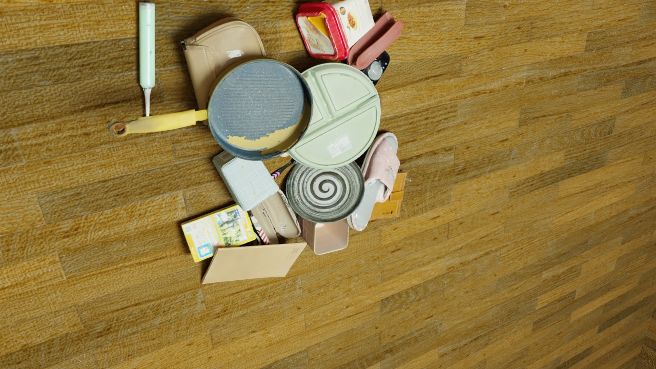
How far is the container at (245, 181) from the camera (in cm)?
98.4
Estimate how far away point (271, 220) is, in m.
1.028
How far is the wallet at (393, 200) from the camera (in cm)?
124.1
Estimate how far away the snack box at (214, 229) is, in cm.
101.5
